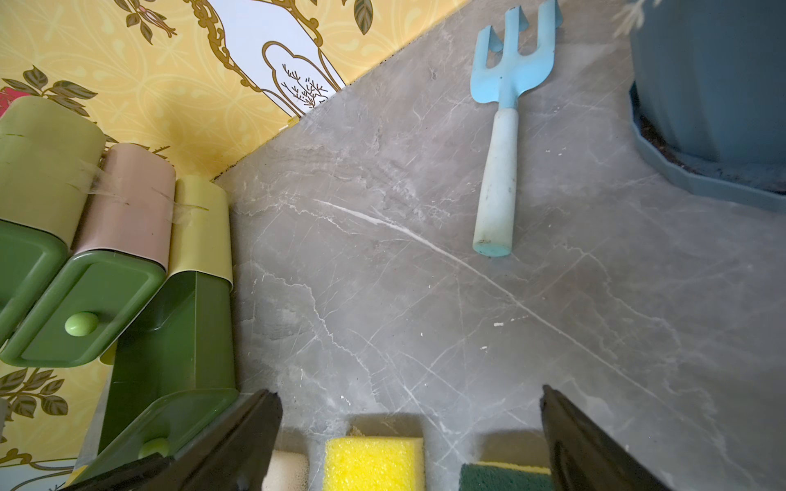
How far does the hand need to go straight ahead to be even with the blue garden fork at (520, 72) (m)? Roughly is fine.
approximately 0.18 m
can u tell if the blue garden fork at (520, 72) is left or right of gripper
right
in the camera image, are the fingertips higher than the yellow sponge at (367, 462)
yes
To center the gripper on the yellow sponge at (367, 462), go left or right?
left
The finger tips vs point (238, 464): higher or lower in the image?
higher
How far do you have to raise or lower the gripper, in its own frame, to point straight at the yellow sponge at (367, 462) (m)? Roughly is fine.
0.11 m down
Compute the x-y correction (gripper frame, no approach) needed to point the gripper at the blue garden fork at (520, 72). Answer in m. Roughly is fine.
0.09 m to the right / 0.11 m up
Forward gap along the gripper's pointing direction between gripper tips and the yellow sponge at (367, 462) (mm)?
approximately 41 mm
